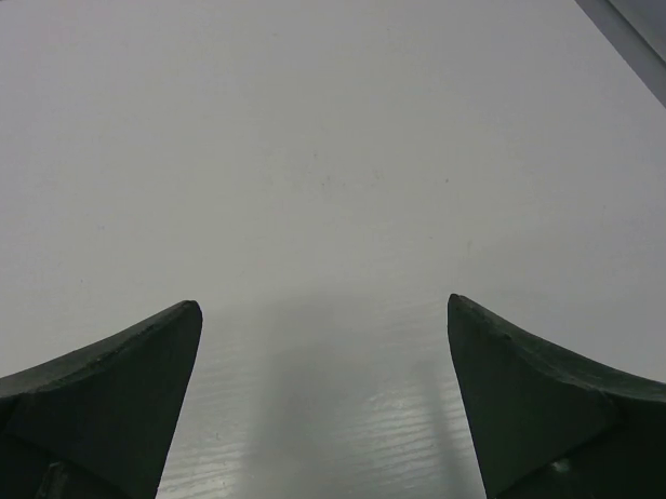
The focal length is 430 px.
Operator: Distance from pixel column 2, row 408 to pixel column 556, row 13? [millimetres]
Robot: 375 mm.
Operator: Quick one: depth of pixel column 570, row 80? [millimetres]
Robot: 268 mm.
Operator: does pixel column 264, row 359 sit closer to the lens than pixel column 556, row 13 does
Robot: Yep.
Operator: From the viewpoint of this shot, is pixel column 167, row 126 under 100 mm away?
Robot: Nope.
Operator: need distance pixel column 476, row 136 to pixel column 167, row 126
[millimetres]
Robot: 194 mm.
Operator: What depth does the camera see pixel column 476, row 136 at? [millimetres]
Robot: 251 mm.
Operator: What depth would a depth sensor at the camera report for pixel column 2, row 408? [millimetres]
Robot: 63 mm.
